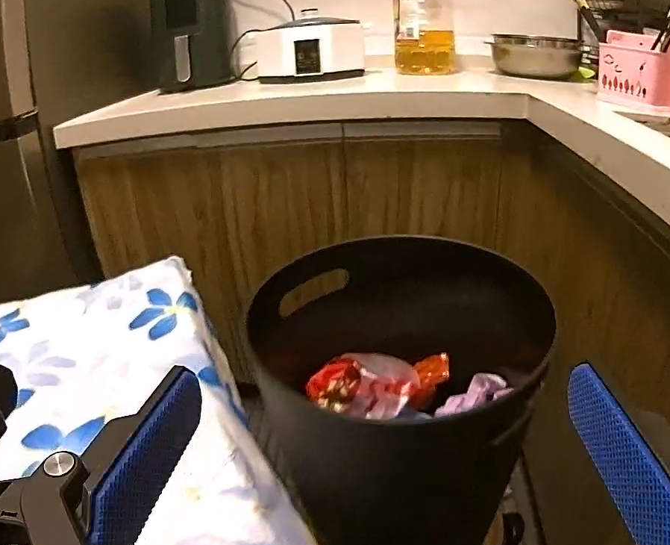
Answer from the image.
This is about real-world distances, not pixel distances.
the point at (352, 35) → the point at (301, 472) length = 97.0 centimeters.
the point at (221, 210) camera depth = 90.4 centimeters.
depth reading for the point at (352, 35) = 97.3 centimeters.
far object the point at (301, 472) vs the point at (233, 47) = The point at (233, 47).
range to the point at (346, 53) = 98.1 centimeters.
